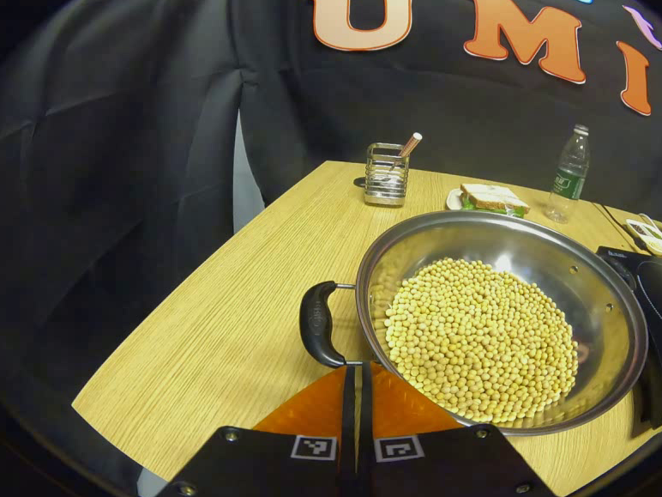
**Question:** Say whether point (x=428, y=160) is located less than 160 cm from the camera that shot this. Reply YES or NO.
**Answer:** YES

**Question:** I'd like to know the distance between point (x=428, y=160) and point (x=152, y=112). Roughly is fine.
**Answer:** approx. 75 cm

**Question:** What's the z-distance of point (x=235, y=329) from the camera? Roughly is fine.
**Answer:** approx. 24 cm

